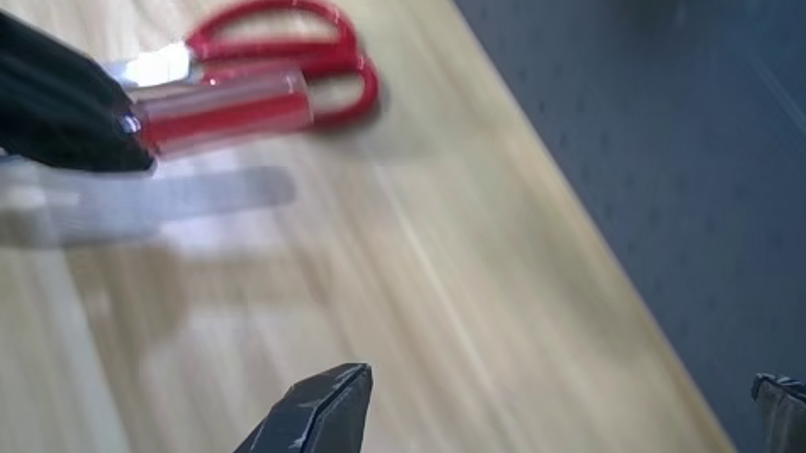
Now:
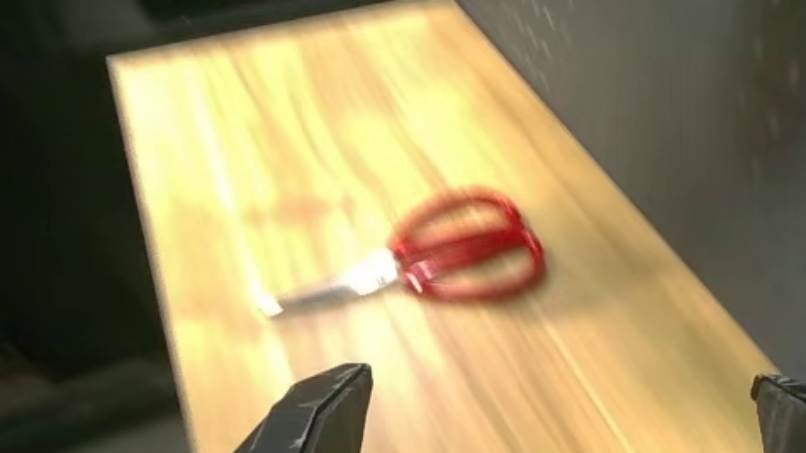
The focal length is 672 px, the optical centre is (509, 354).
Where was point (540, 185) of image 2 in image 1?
[381, 5]
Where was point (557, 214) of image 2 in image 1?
[397, 42]
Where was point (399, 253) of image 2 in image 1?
[200, 53]
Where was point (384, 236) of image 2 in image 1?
[182, 28]
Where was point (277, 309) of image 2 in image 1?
hidden
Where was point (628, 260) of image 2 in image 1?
[471, 111]
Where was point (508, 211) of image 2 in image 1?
[341, 28]
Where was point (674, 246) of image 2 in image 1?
[522, 105]
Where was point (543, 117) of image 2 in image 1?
out of view
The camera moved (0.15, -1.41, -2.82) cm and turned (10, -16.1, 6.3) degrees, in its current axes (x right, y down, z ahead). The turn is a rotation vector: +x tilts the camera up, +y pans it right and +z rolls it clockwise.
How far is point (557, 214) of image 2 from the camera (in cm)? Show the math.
Same point in image 1: (397, 42)
Lens distortion: small
With the camera's turn undone = (397, 42) rotated by (-10, 16.1, -6.3) degrees = (563, 181)
Disparity in y = 181 − 214 = -33 px
Pixels from centre = 181 − 354 = -173 px
Depth = (focal length × move down − pixels from centre × move ahead) / disparity = (672 × (-1.41) − (-173) × (-2.82)) / (-33) = (-947.52 − 487.86) / (-33) = -1435.38 / (-33) = 43.5 cm
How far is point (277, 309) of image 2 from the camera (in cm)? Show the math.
Same point in image 1: hidden, so can't triangulate
Depth ≈ 37.4 cm
